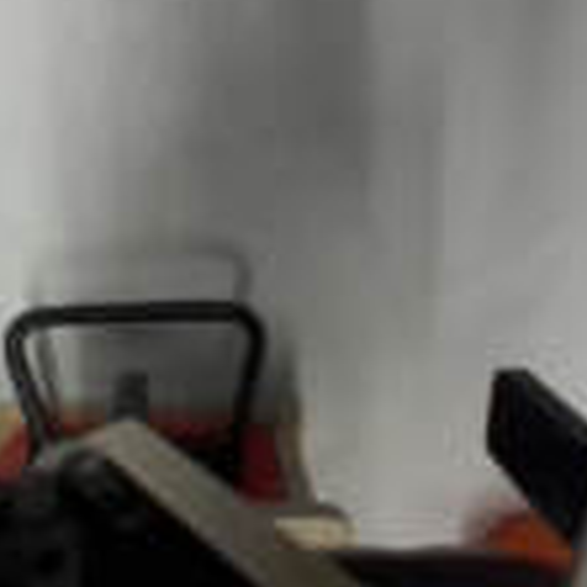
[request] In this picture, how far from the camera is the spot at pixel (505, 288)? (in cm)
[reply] Roughly 31.9 cm.
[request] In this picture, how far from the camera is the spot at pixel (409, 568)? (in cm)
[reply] Roughly 8.8 cm.
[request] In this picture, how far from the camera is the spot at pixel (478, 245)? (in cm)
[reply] Roughly 31.4 cm.
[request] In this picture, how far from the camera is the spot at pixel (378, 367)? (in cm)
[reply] Roughly 31.8 cm.
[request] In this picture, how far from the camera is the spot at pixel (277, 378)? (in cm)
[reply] Roughly 31.2 cm.
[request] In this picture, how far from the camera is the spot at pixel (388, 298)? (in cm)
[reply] Roughly 31.2 cm.
